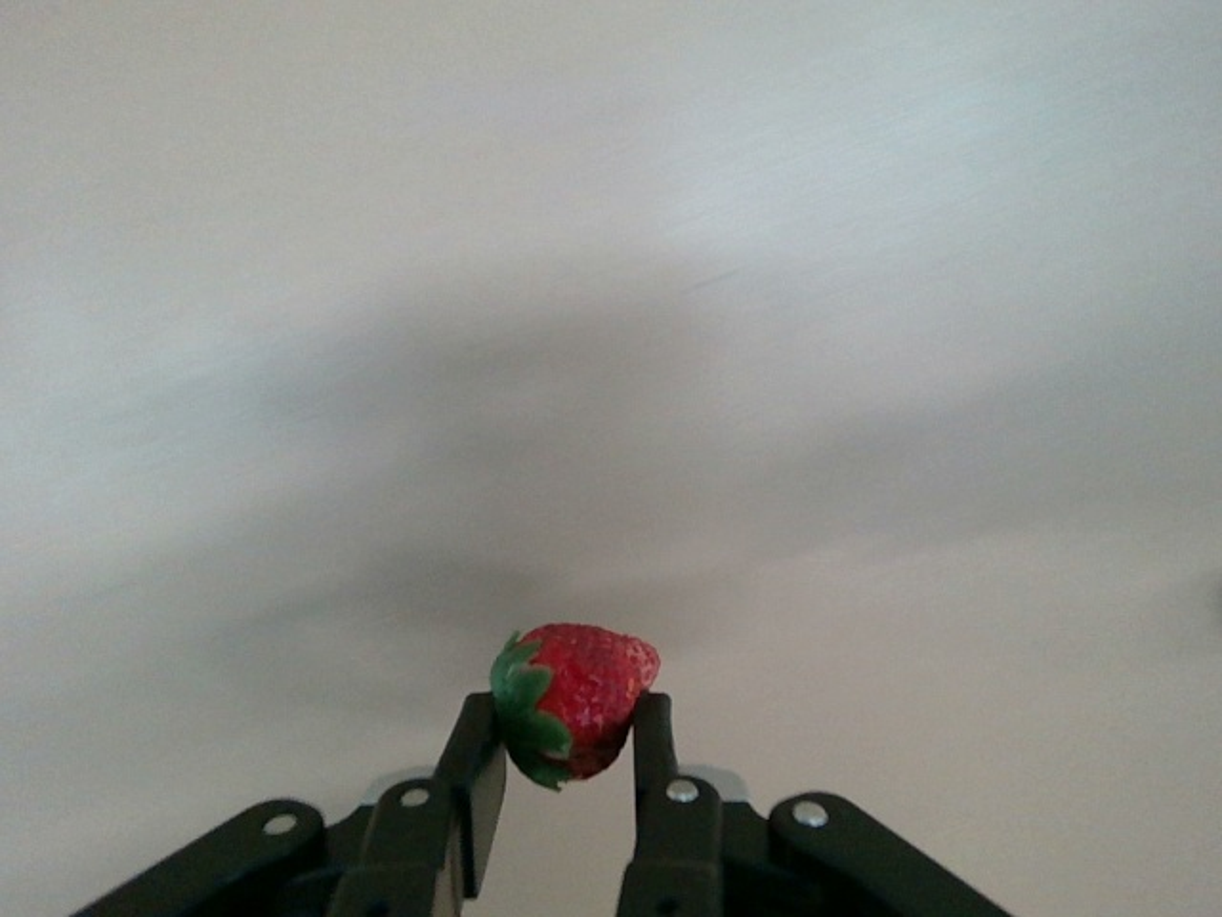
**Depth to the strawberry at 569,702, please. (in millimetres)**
142 millimetres

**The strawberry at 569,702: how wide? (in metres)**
0.031 metres

